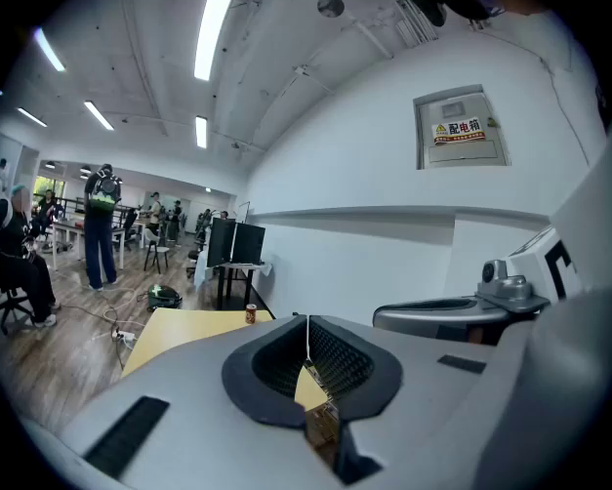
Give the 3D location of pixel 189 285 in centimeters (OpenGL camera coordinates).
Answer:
(-204.7, -72.2, -216.7)

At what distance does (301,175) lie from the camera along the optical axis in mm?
1577

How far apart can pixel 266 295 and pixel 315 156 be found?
6.567ft

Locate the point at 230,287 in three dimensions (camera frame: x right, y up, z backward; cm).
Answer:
(-122.1, -69.4, -220.4)

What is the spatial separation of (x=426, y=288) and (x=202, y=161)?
542.5 centimetres

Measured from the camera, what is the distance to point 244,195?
420.7 centimetres

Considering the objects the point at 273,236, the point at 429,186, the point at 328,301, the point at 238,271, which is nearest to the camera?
the point at 429,186

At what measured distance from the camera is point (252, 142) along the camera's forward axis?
9.324ft

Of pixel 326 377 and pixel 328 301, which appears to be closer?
pixel 326 377

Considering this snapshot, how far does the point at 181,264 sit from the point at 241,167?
3.370 m

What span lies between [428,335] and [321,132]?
73.00 inches

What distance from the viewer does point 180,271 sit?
253.3 cm

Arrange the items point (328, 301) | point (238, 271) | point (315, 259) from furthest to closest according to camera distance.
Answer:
point (238, 271), point (315, 259), point (328, 301)

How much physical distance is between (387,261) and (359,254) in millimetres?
213

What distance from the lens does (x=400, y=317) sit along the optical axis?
0.097m

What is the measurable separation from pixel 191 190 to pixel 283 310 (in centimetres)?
480.2

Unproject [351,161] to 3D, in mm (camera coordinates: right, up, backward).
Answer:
(345, 630, -994)

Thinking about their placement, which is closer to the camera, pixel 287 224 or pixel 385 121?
pixel 385 121

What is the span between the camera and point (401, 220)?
0.808 m

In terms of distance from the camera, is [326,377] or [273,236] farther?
[273,236]

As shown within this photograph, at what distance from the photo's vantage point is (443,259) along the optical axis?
59.4 cm

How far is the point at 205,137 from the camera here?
226.3 centimetres

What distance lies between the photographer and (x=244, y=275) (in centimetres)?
330.0
